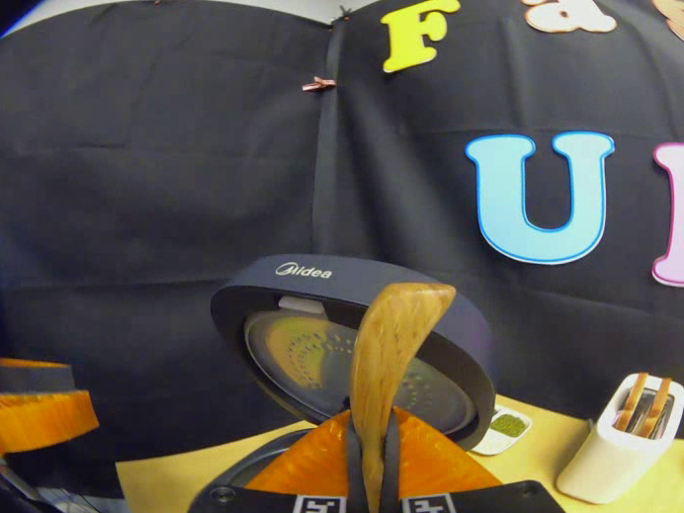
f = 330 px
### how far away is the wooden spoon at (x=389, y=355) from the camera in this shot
Somewhere near 10.6 centimeters.

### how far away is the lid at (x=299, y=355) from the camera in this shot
Somewhere near 24.7 centimeters.

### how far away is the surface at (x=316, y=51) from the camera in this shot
Somewhere near 94.7 centimeters.

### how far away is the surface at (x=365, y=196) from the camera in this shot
Somewhere near 81.5 centimeters.

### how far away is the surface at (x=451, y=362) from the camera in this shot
Somewhere near 13.5 centimeters.

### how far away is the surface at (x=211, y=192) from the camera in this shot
Somewhere near 90.9 centimeters.

